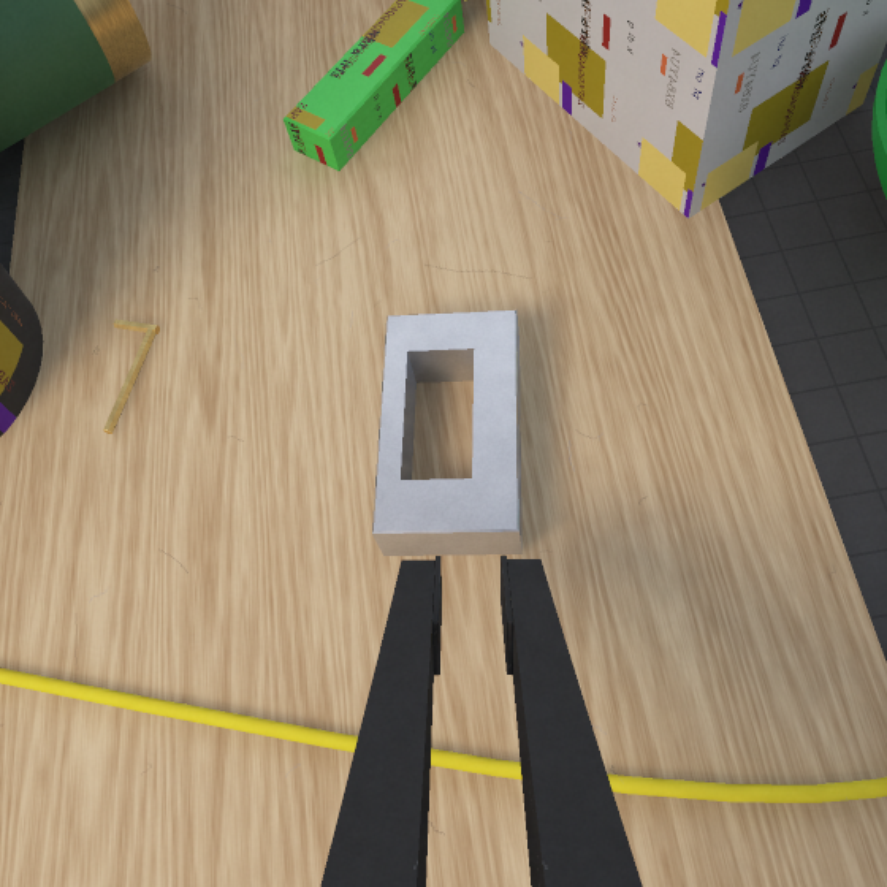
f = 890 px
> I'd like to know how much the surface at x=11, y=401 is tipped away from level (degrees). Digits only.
86
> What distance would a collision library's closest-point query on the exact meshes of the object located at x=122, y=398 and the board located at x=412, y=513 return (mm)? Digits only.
73
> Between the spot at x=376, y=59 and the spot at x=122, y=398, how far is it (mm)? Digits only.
136
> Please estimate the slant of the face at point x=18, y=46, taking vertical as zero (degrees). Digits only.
17
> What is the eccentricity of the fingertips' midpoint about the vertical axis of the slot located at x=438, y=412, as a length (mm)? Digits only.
52
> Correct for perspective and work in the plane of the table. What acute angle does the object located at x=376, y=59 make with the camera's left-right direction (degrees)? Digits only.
55
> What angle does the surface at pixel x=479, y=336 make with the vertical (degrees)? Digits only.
90
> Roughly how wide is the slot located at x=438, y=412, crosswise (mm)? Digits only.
18
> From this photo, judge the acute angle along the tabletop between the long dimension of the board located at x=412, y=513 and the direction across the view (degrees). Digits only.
88
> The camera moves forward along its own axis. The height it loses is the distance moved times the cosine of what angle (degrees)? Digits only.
27
